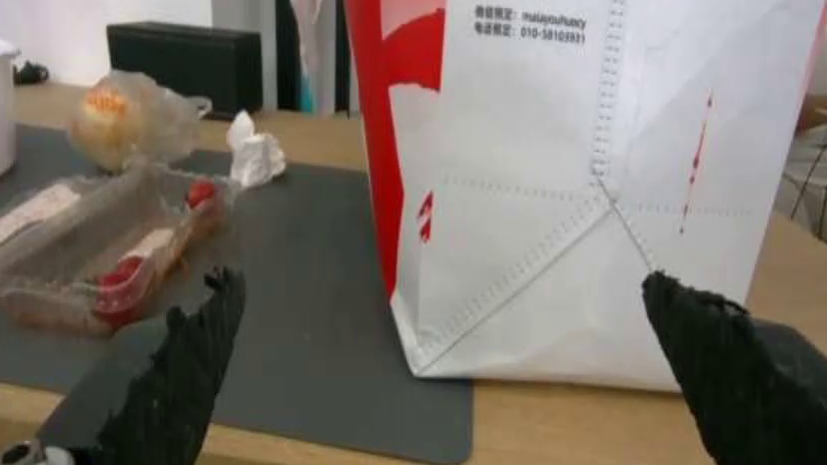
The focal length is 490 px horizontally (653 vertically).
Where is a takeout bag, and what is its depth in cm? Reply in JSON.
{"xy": [568, 127], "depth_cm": 25.7}
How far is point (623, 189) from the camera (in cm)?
26.7
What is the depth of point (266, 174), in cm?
55.1
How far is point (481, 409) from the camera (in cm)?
29.8
